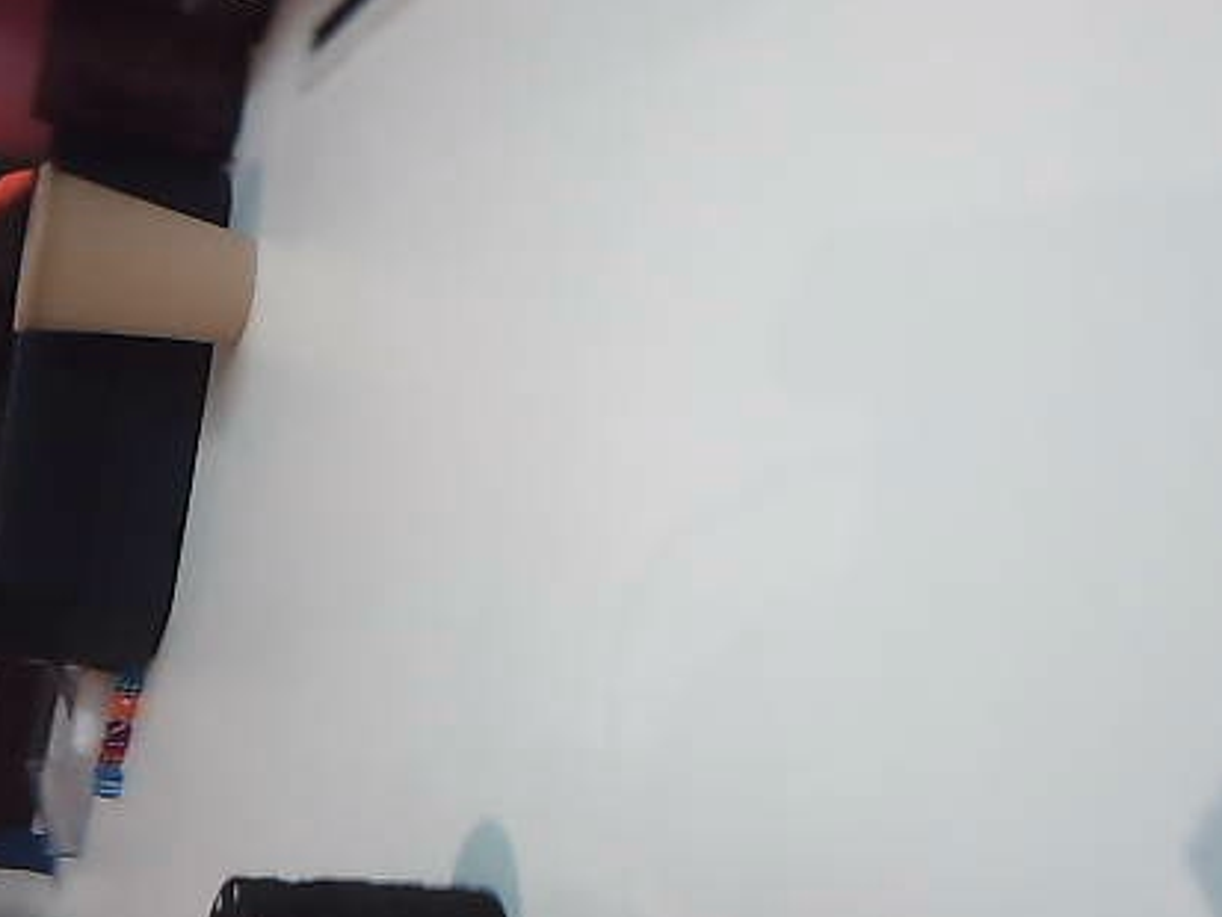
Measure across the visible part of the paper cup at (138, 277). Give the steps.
Actual size ≈ 5.9 cm
Edges: (133, 334), (145, 201)
Apparent size = √((145 − 133)² + (334 − 201)²) = 134 px
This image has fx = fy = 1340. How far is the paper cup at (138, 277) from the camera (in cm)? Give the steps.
Depth = focal length × actual size / apparent size = 1340 × 5.9 / 134 = 59.0 cm
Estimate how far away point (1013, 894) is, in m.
0.160
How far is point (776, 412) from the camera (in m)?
0.220
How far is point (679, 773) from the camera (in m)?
0.230
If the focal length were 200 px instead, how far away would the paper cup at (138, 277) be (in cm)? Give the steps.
Depth = focal length × actual size / apparent size = 200 × 5.9 / 134 = 8.8 cm
